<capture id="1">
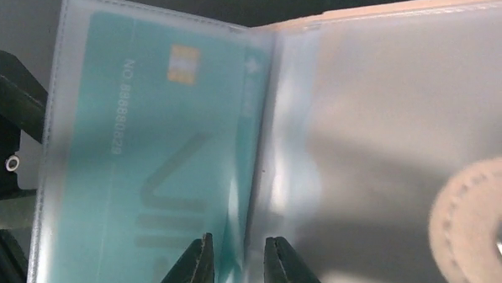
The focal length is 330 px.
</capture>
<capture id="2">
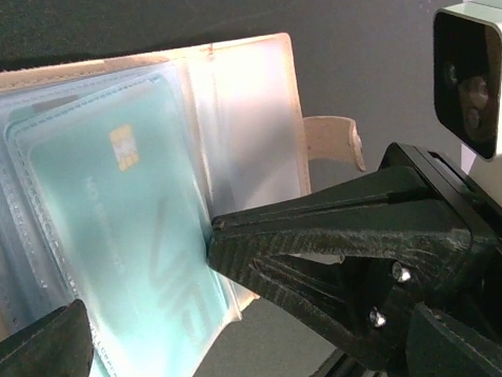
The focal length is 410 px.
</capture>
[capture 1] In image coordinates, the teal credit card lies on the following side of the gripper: left.
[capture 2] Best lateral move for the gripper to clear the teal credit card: right.
